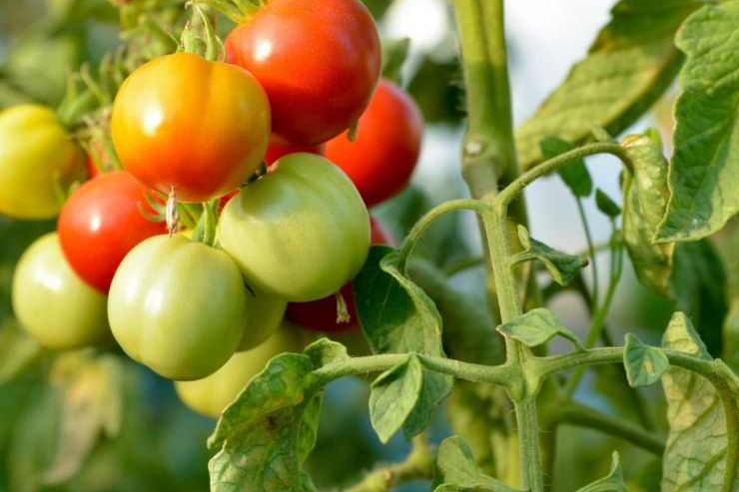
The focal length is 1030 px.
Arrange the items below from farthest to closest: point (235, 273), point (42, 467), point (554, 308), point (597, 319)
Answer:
point (42, 467) > point (554, 308) > point (597, 319) > point (235, 273)

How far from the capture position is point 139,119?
0.37m

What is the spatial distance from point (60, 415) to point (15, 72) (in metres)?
0.31

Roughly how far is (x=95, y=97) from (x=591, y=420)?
307 mm

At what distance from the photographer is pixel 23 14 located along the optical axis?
71.0 inches

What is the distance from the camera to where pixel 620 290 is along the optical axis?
1180 mm

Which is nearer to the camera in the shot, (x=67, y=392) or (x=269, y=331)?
(x=269, y=331)

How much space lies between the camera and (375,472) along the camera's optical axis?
1.68ft

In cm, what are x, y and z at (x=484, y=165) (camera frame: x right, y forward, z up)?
(5, 43, 3)

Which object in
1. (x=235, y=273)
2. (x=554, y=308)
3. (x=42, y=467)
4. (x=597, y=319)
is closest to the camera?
(x=235, y=273)

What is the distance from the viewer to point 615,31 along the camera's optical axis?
0.54 metres

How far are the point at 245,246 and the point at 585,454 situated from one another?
1.74 feet

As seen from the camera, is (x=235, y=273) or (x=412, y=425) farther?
(x=235, y=273)

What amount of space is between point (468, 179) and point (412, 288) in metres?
0.09

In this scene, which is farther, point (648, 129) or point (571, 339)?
point (648, 129)

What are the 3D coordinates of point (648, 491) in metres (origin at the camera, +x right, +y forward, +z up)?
(0.14, 0.50, -0.12)

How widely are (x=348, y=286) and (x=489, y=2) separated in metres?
0.14

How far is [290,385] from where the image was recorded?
1.12 feet

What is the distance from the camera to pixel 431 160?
4.11 feet

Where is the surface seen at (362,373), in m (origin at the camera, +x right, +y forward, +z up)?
(0.00, 0.36, -0.04)

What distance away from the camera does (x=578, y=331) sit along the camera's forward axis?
131cm

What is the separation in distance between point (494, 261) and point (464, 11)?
0.53 feet

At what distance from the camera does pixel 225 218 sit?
1.31ft
